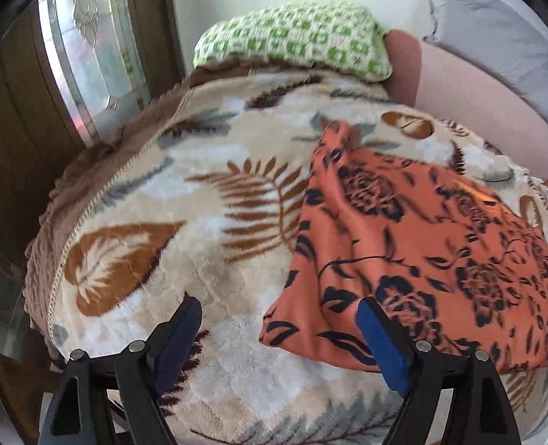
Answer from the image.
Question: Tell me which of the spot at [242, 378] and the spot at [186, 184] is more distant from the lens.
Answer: spot at [186, 184]

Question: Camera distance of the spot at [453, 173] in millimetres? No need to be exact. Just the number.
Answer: 256

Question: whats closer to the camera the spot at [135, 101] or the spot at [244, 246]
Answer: spot at [244, 246]

